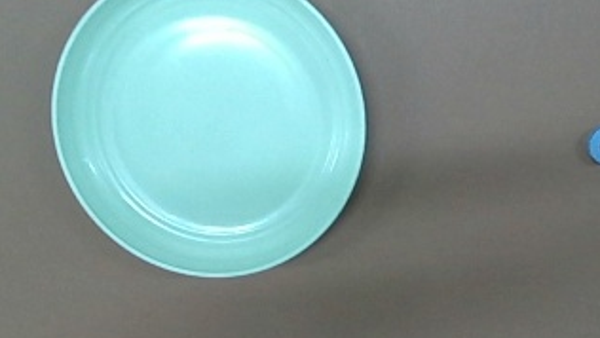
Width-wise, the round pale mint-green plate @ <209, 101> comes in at 20 centimetres.
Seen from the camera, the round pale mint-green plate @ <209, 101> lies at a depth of 47 centimetres.
